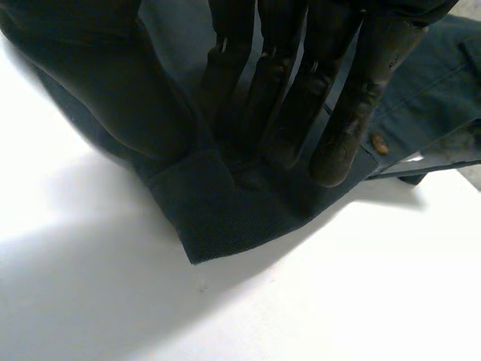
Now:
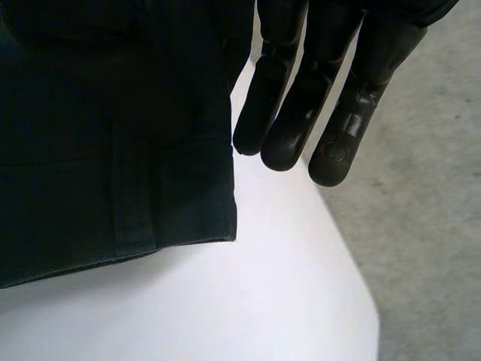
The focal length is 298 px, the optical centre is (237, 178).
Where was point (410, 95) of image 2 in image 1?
out of view
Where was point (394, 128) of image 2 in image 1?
out of view
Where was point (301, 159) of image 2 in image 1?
[472, 185]
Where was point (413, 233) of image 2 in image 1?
out of view
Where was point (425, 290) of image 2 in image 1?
out of view
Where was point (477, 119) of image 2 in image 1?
out of view
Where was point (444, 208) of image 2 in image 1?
out of view
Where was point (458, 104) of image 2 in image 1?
out of view
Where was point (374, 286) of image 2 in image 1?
out of view
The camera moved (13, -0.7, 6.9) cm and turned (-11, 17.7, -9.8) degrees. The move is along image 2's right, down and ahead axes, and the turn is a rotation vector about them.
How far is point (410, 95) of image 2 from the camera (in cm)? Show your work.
In image 1: out of view, so can't triangulate
Depth by eye ≈ 50.0 cm
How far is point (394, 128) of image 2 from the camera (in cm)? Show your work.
In image 1: out of view, so can't triangulate
Depth by eye ≈ 52.1 cm
